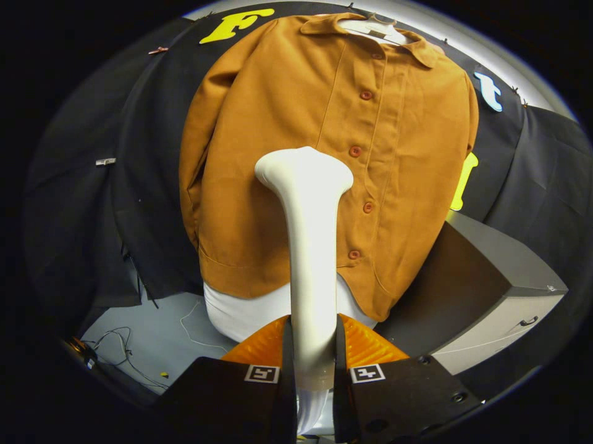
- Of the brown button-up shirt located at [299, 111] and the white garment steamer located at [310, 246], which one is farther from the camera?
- The brown button-up shirt.
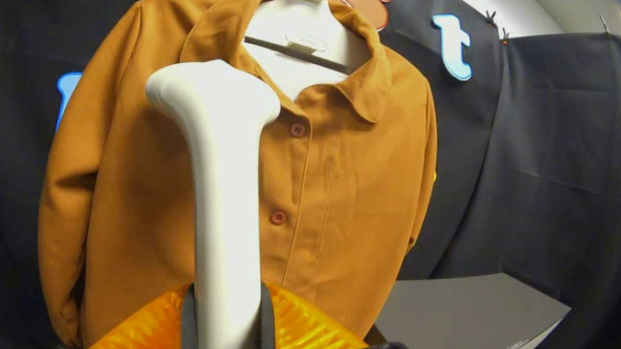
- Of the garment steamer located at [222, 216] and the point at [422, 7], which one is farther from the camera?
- The point at [422, 7].
